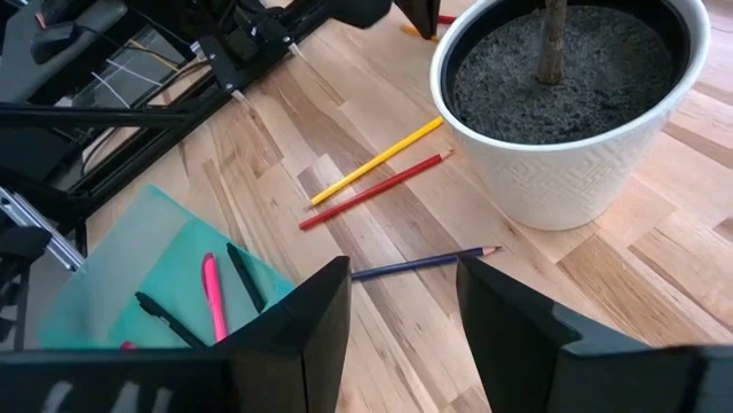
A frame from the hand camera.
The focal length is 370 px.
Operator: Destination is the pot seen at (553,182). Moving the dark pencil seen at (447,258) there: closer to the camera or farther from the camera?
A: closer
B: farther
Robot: A: closer
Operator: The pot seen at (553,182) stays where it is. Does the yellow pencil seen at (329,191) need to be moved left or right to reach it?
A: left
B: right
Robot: B: right
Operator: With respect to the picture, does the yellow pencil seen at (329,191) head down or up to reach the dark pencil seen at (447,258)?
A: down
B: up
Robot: A: down
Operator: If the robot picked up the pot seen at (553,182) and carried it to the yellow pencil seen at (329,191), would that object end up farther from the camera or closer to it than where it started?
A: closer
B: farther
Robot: B: farther
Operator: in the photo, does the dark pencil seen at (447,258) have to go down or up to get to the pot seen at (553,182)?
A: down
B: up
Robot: B: up
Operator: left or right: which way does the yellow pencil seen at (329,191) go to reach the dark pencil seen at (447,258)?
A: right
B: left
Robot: A: right
